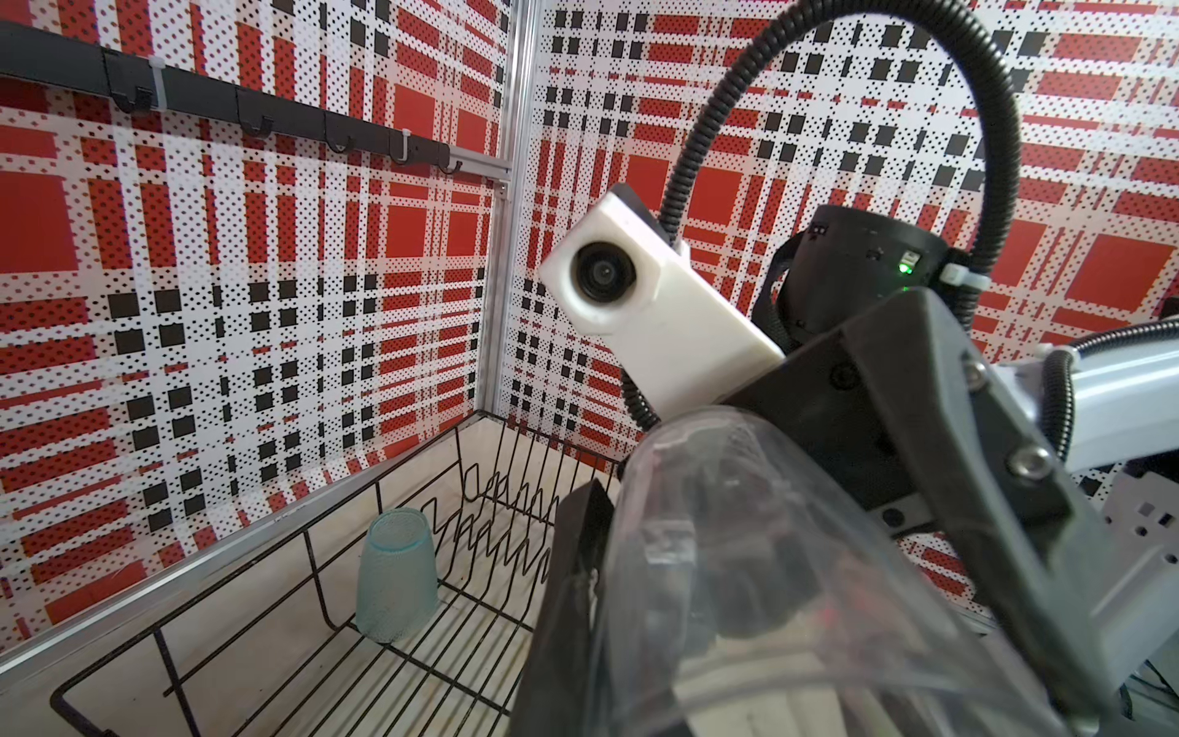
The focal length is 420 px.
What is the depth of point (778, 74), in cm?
56.7
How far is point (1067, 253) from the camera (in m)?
0.490
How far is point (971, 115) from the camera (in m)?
0.497
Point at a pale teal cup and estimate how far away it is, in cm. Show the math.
Pixel: (394, 581)
Edge pixels: (358, 572), (437, 578)
Span in the image = √((437 − 358)² + (578 − 572)²) = 79 px
Actual span ≈ 7.2 cm
Depth = focal length × actual span ÷ span in the image = 420 × 7.2 ÷ 79 = 38.3 cm
